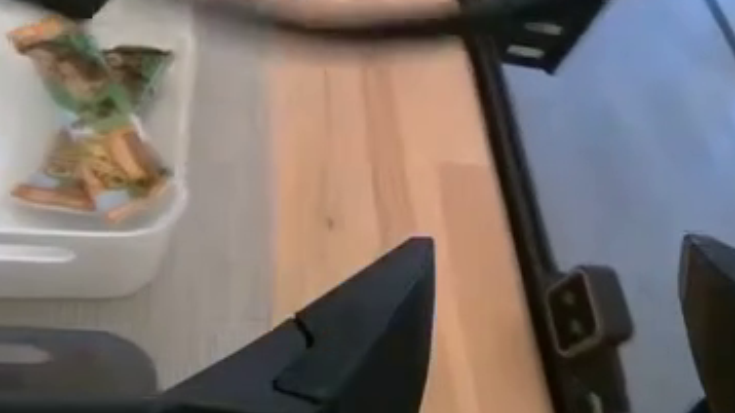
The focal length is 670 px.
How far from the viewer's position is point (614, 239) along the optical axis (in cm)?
152.9

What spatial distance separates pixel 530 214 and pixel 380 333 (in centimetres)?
40.6

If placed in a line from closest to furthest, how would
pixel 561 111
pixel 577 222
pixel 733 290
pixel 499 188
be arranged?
pixel 733 290 < pixel 499 188 < pixel 577 222 < pixel 561 111

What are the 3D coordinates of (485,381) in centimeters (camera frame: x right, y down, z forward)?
(7.0, 10.2, 39.4)

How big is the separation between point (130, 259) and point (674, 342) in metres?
1.391

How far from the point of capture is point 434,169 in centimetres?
46.3

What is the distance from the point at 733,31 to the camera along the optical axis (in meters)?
2.213

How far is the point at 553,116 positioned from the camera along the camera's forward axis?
1686 mm

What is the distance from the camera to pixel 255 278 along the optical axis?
0.386 metres

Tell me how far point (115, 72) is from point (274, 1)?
145 millimetres

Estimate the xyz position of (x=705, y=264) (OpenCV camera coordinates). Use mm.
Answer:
(47, 8, 87)

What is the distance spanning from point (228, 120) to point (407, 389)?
363 millimetres

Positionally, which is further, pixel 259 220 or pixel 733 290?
pixel 259 220

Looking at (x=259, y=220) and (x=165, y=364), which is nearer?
(x=165, y=364)

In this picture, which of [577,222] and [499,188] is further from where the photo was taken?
[577,222]

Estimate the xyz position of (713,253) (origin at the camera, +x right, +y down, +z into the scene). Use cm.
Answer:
(4.9, 0.7, 8.8)

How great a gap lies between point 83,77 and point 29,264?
0.400 feet

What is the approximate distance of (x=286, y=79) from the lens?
0.465 meters

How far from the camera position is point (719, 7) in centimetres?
228.2

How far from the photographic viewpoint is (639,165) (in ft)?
5.531

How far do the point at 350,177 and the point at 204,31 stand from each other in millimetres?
142

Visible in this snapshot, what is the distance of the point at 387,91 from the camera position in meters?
0.486

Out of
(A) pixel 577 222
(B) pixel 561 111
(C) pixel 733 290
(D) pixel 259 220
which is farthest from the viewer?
(B) pixel 561 111
